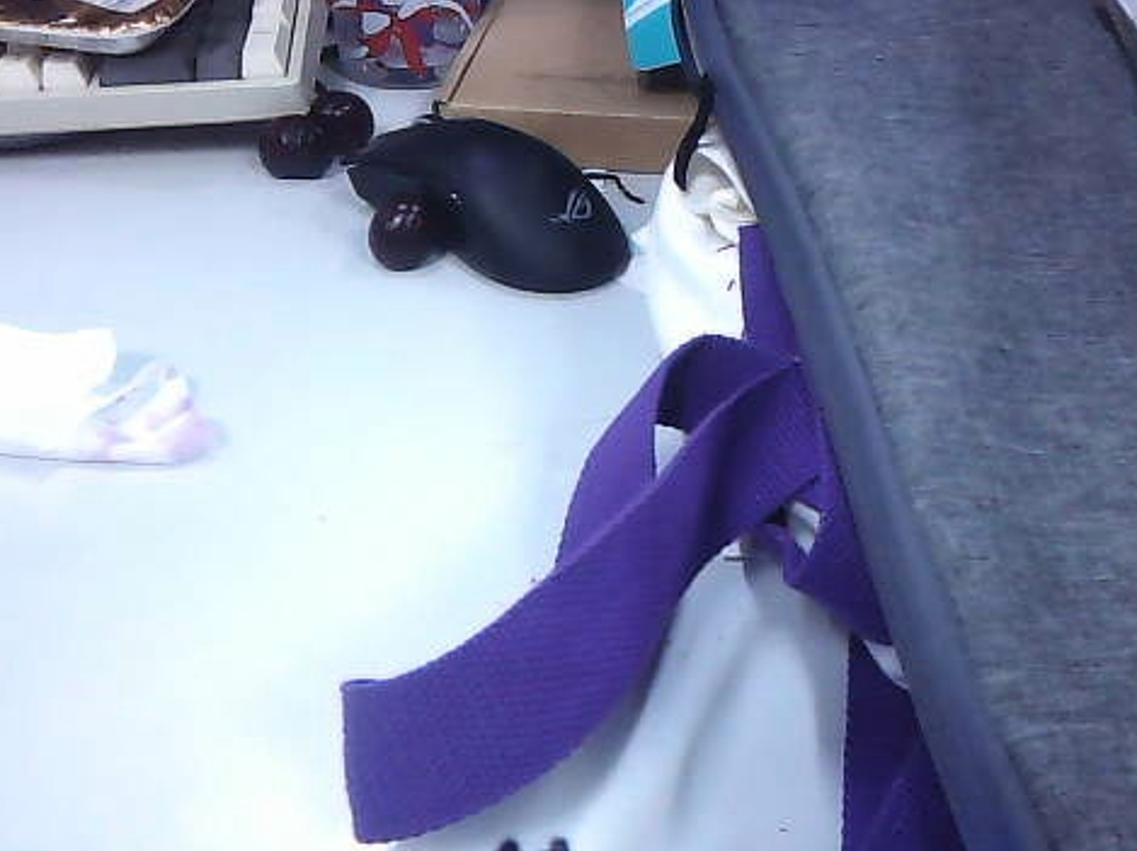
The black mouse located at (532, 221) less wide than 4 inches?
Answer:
yep
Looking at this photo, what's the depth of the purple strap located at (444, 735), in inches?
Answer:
8.0 inches
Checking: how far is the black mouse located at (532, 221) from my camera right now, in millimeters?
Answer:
406 millimeters
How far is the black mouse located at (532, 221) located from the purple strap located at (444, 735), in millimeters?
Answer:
241 millimeters
